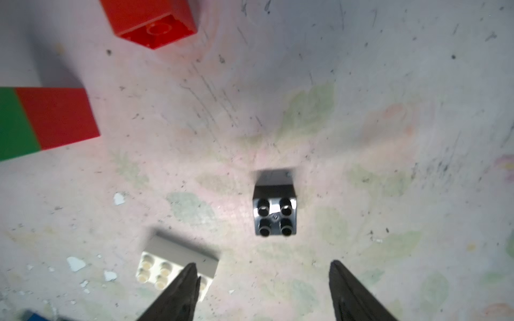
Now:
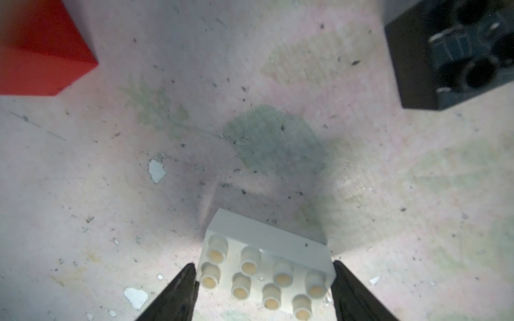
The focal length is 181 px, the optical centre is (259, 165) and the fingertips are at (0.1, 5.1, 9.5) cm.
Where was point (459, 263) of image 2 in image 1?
[272, 293]
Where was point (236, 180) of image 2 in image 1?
[167, 220]
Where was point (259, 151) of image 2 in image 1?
[184, 212]
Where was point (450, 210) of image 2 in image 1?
[271, 268]
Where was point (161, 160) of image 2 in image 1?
[123, 195]
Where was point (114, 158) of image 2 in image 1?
[92, 182]
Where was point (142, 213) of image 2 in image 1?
[100, 217]
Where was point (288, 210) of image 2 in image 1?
[193, 244]
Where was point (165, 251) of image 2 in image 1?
[109, 243]
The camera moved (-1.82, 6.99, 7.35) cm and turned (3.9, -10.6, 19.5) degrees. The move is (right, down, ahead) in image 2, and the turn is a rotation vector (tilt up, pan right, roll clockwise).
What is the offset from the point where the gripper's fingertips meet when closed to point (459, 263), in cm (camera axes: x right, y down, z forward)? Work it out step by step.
Match in image 1: (272, 293)
Lens distortion: small, but non-square pixels can throw off triangulation
Estimated depth ≈ 9.5 cm
Right of the camera ≈ 10.6 cm
Down from the camera ≈ 4.8 cm
From the fingertips = (right, down, depth) - fingertips = (10.6, 4.8, 9.5) - (0.1, 5.1, 9.5) = (10.5, -0.3, 0.0) cm
Between the fingers? no
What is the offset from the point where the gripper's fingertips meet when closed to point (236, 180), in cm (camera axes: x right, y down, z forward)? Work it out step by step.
Match in image 1: (167, 220)
Lens distortion: small
Corrected for the turn = (167, 220) rotated by (-3.9, 10.6, -19.5) degrees = (228, 251)
Parallax in y = 251 - 180 = 71 px
Pixels from centre = 251 - 165 = 86 px
Depth = (focal length · move down - pixels from centre · move ahead) / parallax = (181 · 6.99 - 86 · 7.35) / 71 = (1265.19 - 632.1) / 71 = 633.09 / 71 = 8.9 cm
Right of the camera = (x - centre x) · depth / focal length = (236 - 259) · 8.9 / 181 = -1.1 cm
Down from the camera = (y - centre y) · depth / focal length = (180 - 165) · 8.9 / 181 = 0.7 cm
From the fingertips = (right, down, depth) - fingertips = (-1.1, 0.7, 8.9) - (0.1, 5.1, 9.5) = (-1.2, -4.4, -0.6) cm
Between the fingers? no
